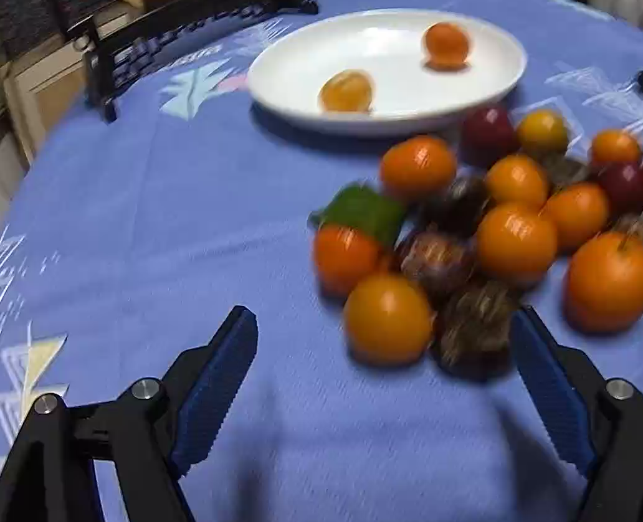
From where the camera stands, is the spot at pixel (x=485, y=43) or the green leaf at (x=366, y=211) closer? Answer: The green leaf at (x=366, y=211).
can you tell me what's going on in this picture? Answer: an open robot gripper is over a table with a blue patterned cloth, where a bunch of orange and dark fruits sit near a white plate holding two more pieces.
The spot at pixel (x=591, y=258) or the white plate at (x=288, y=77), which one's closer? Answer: The spot at pixel (x=591, y=258).
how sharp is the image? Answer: a bit soft and blurry
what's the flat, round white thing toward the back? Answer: it's a plate with a couple of small fruits on it.
